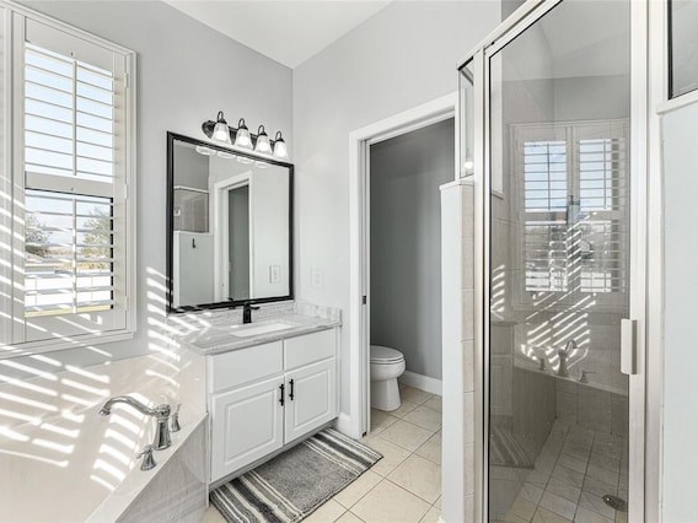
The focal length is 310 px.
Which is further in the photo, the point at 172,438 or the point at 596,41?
the point at 172,438

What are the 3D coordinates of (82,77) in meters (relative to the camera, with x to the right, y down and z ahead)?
(-1.39, -0.96, 1.68)

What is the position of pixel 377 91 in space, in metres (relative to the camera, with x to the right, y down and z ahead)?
(0.20, -1.13, 2.07)

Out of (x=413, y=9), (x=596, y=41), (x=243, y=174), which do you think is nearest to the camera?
(x=596, y=41)

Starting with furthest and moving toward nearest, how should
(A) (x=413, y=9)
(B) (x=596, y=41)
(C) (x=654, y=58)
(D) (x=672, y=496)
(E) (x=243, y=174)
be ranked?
(E) (x=243, y=174) → (A) (x=413, y=9) → (B) (x=596, y=41) → (C) (x=654, y=58) → (D) (x=672, y=496)

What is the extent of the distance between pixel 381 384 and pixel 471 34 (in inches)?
95.8

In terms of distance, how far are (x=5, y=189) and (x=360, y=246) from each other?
71.1 inches

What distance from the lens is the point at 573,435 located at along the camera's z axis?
3.15 feet

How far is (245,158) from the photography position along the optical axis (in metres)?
2.35

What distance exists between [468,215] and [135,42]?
2.14 metres

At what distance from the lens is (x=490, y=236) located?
49.2 inches

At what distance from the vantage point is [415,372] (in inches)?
120

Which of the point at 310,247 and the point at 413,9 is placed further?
the point at 310,247

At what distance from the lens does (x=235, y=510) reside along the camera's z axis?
158 cm

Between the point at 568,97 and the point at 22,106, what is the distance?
7.47ft

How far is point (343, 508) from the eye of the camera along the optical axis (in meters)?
1.57

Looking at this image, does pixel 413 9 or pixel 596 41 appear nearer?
pixel 596 41

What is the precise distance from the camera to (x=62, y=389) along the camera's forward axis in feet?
5.18

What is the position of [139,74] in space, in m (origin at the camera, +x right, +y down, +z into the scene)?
(-1.22, -1.10, 1.87)

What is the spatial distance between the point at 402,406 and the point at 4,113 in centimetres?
302

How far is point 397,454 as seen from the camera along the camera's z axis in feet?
6.58

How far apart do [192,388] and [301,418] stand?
72 cm

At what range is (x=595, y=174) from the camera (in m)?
0.89
